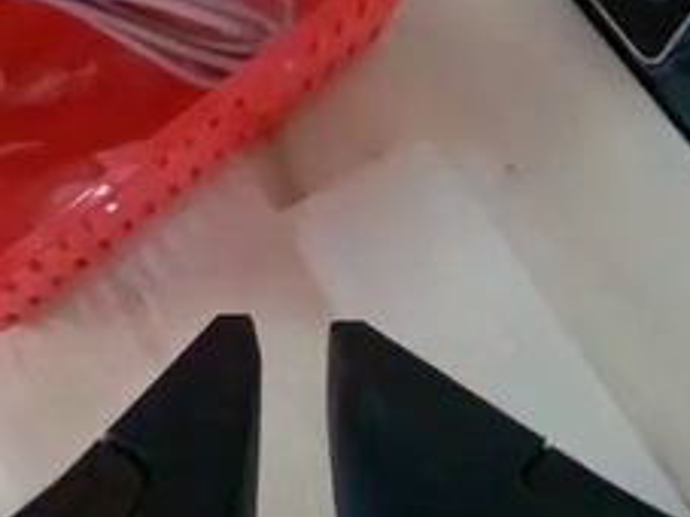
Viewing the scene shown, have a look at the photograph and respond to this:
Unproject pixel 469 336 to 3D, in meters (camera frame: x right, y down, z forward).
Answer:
(0.029, 0.018, 0.242)

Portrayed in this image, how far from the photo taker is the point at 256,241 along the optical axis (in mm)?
250

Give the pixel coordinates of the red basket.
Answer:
(74,50)

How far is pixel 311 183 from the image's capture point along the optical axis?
0.834 ft

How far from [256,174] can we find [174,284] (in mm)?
36

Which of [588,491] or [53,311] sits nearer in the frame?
[588,491]

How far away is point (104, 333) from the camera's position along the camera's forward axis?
24.2 cm

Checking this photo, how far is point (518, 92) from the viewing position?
26.1 centimetres

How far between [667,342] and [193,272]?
113 mm

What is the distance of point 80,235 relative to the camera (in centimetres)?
20.7

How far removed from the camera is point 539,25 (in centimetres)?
26.7

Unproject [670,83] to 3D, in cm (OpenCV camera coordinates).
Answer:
(8.0, -4.4, 25.9)

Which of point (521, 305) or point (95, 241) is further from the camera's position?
point (521, 305)

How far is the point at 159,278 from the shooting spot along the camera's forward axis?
0.246m

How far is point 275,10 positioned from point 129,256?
0.072m

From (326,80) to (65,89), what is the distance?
7.1 centimetres

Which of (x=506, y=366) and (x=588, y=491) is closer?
(x=588, y=491)

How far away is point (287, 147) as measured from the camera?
0.844ft
